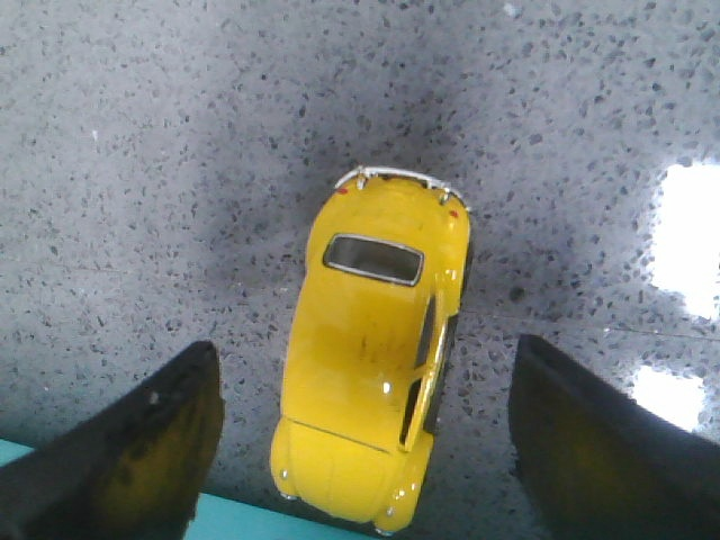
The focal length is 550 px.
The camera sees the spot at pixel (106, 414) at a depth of 82 millimeters.
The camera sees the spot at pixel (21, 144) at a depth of 206 millimeters.
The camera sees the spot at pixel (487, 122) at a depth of 160 millimeters.
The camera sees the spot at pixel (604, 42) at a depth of 150 millimeters.
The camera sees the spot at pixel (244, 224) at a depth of 185 millimeters.
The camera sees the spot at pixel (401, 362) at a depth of 138 millimeters.
